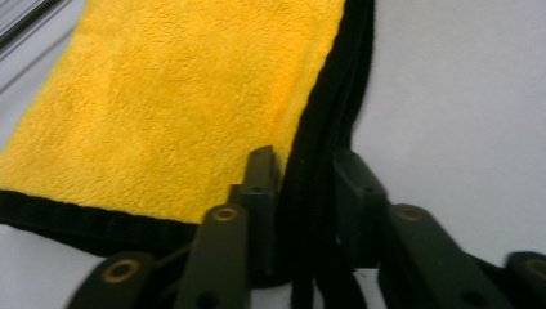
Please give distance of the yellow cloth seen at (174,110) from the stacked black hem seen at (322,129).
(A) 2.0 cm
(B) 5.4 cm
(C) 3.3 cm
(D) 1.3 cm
B
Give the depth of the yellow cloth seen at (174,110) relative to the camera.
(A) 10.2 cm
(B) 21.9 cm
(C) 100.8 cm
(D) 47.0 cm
A
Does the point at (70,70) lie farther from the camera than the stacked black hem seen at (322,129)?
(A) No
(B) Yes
B
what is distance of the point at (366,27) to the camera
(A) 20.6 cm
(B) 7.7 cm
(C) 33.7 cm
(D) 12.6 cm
D
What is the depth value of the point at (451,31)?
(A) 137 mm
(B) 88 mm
A
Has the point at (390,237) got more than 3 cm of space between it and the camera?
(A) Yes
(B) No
A
